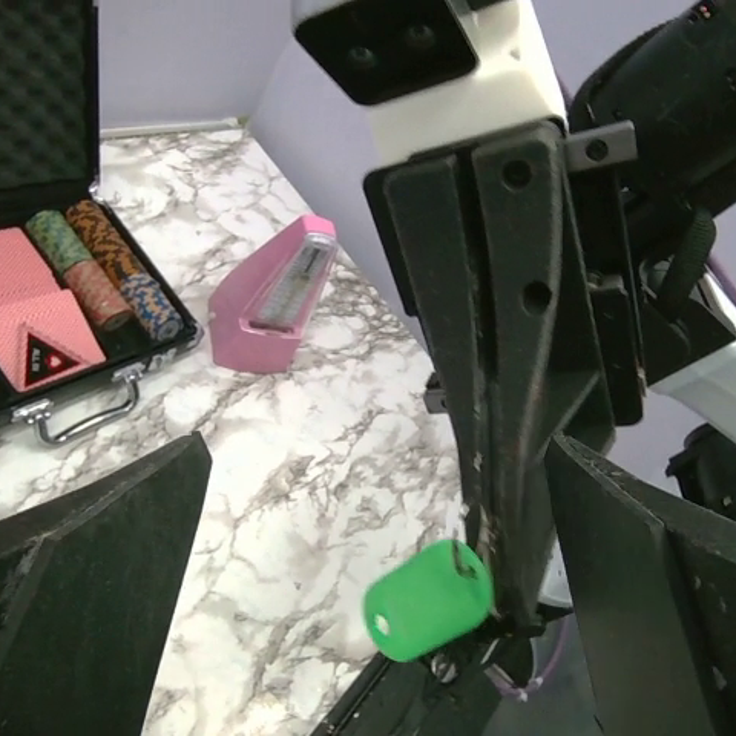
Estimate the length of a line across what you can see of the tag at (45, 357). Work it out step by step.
Actual size ≈ 4.1 cm
Endpoints: (36, 336), (53, 376)
Size in pixels = sqrt((53 - 36)^2 + (376 - 336)^2) = 43 px
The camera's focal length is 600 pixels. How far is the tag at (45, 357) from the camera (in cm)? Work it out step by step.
Distance from the camera = focal length * actual size / size in pixels = 600 * 4.1 / 43 = 57.2 cm
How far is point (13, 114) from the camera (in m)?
0.577
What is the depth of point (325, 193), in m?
0.979
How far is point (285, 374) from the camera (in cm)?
75.4
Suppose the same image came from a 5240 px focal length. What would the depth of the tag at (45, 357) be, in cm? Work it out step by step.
Distance from the camera = focal length * actual size / size in pixels = 5240 * 4.1 / 43 = 499.6 cm
